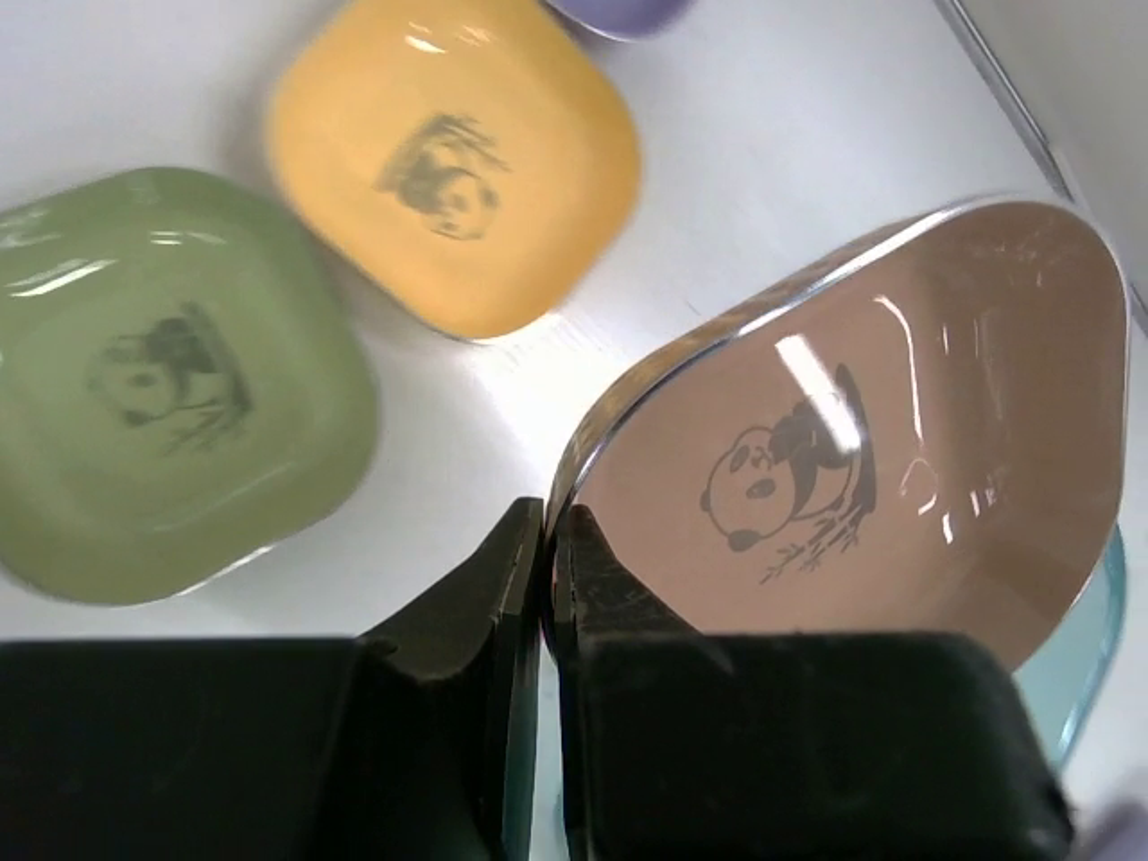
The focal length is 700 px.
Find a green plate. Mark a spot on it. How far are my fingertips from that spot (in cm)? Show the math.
Where the fingertips would meet: at (551, 517), depth: about 14.9 cm
Green plate: at (189, 399), depth: about 28.2 cm
Forward = object depth - fingertip depth = 28.2 - 14.9 = 13.3 cm
Right of the fingertips: about -15.2 cm
Down from the fingertips: about -3.3 cm
Straight-line distance = sqrt(forward^2 + right^2 + down^2) = sqrt(13.3^2 + (-15.2)^2 + (-3.3)^2) = 20.5 cm
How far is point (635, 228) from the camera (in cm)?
36.1
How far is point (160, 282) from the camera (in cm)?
27.5
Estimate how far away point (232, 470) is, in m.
0.29
